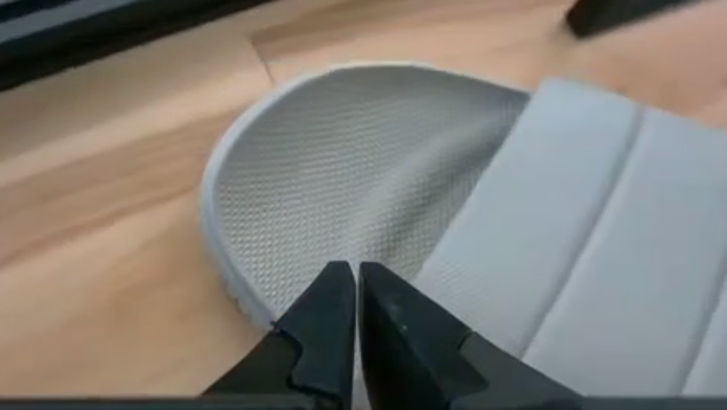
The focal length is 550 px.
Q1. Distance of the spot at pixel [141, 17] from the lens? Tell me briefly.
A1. It's about 15.6 centimetres away.

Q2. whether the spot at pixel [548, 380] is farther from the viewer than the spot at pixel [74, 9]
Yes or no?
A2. No

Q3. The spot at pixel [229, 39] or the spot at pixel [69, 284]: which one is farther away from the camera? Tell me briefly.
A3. The spot at pixel [229, 39] is farther.

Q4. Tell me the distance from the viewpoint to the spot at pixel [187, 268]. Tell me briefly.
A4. Approximately 14.3 centimetres.

